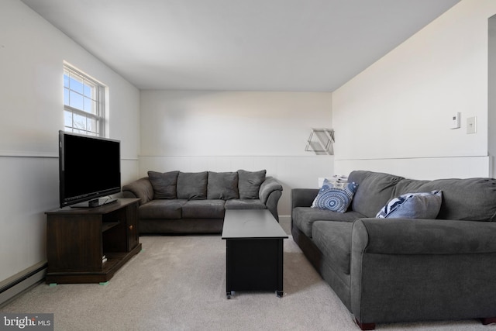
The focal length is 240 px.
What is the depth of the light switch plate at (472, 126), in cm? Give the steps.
Opposite edges: (471, 116), (471, 134)
True size ~ 13.7 cm
Apparent size = 134 - 116 = 18 px
Distance from the camera = focal length * true size / apparent size = 240 * 13.7 / 18 = 182.7 cm
